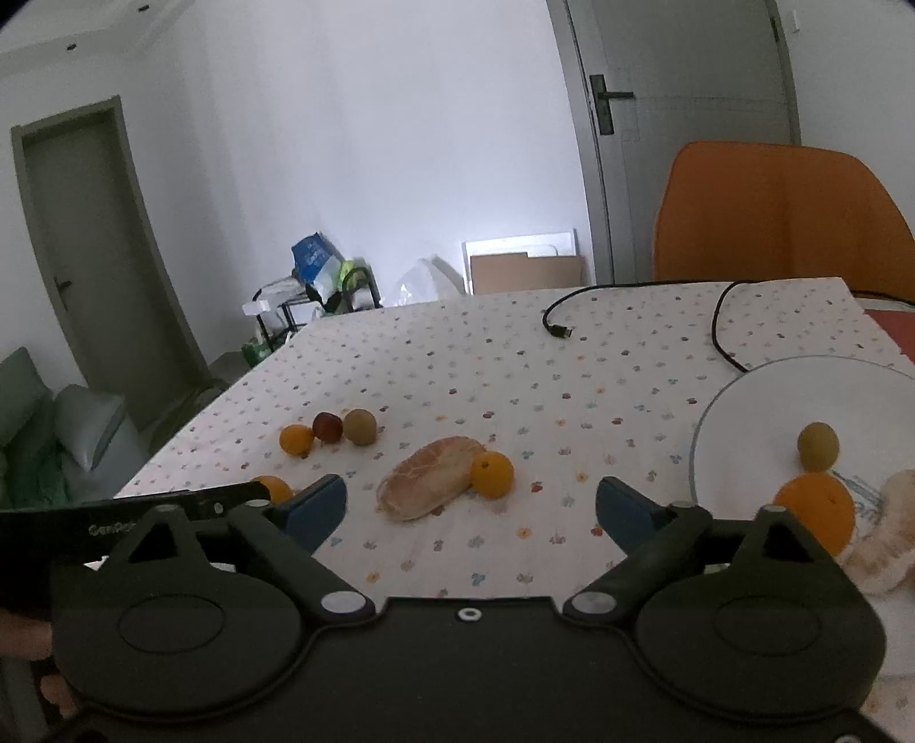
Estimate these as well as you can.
Operator: Is the strip of image to the left of the white plate located at (744, 444) narrower than the strip to its right?
Robot: No
Operator: Placing cropped thumbnails of the small orange fruit located at (818, 499) and the smaller orange fruit located at (490, 473) side by side in their original left-to-right order, which would be at the right end, the smaller orange fruit located at (490, 473) or the small orange fruit located at (818, 499)?
Robot: The small orange fruit
Operator: Suppose someone stood far beyond both objects, looking straight back toward the camera. Which would be farther from them, the green fruit located at (360, 427) or the small orange fruit located at (818, 499)?
Robot: The small orange fruit
Operator: Which side of the image, right or left, is nearer to the small orange fruit located at (818, 499)?
Robot: Right
Operator: If someone blew on the white plate located at (744, 444) from the side facing the middle of the photo, which way would it drift in the image, right or left?
Robot: Right
